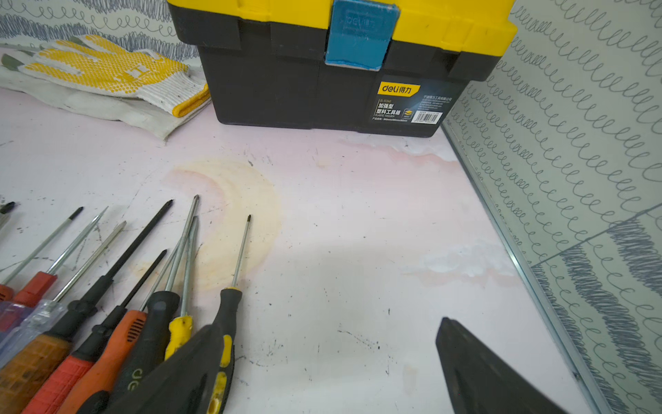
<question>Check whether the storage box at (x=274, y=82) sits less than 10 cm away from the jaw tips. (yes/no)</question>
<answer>no</answer>
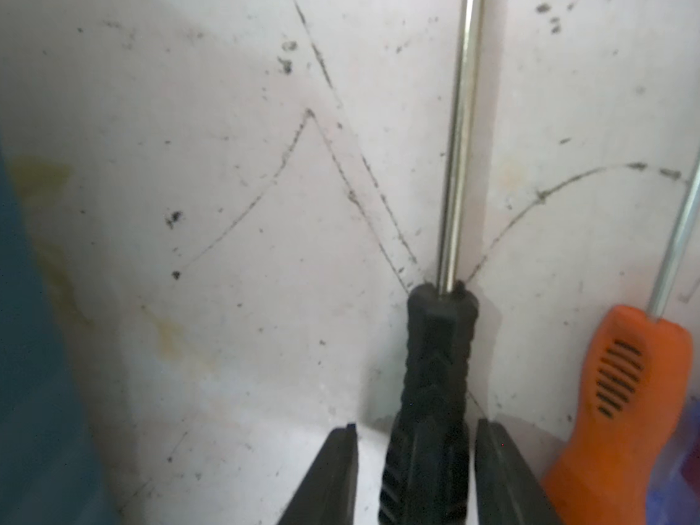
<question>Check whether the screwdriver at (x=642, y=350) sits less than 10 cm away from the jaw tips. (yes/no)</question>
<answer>yes</answer>
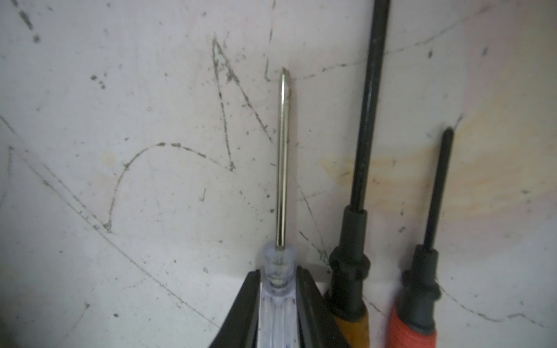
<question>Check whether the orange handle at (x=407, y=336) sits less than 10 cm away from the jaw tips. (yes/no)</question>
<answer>yes</answer>
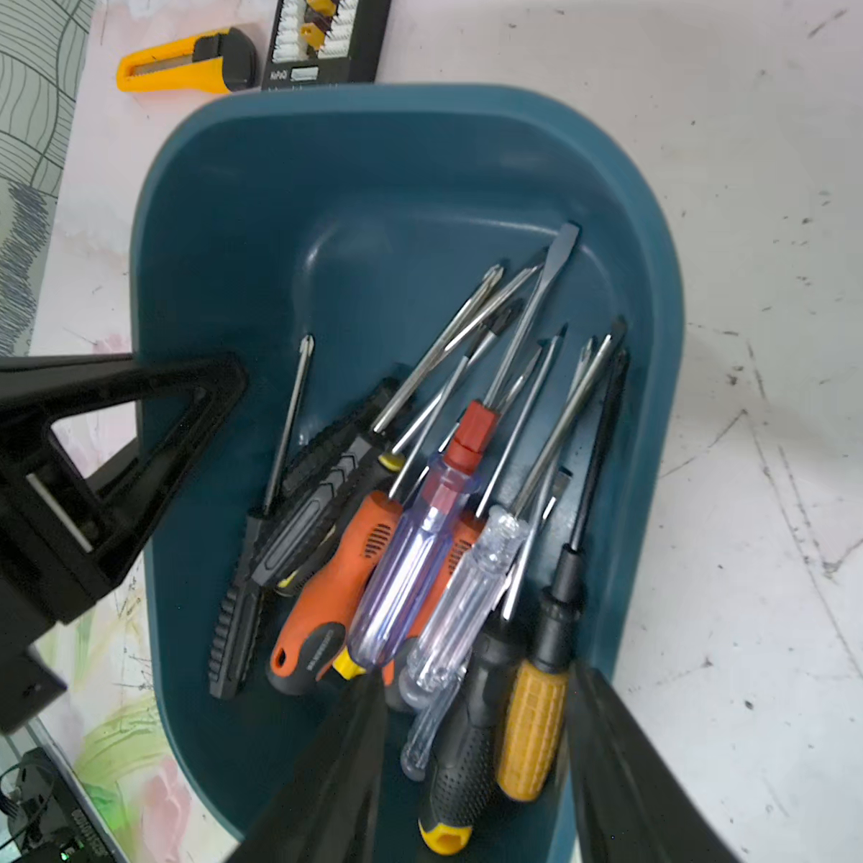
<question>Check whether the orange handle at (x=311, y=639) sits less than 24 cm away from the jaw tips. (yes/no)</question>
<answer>yes</answer>
